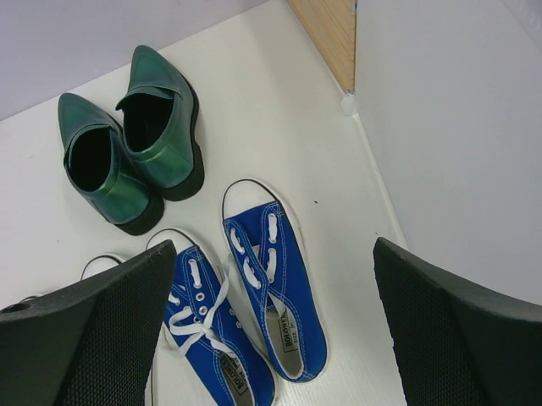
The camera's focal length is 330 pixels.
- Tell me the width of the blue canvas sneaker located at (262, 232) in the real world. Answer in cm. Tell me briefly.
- The real width of the blue canvas sneaker located at (262, 232) is roughly 7.2 cm.
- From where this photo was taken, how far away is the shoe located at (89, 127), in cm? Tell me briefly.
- Measured from the camera, the shoe located at (89, 127) is 45.1 cm away.
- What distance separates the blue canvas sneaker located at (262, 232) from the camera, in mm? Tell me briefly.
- From the lens, the blue canvas sneaker located at (262, 232) is about 389 mm away.
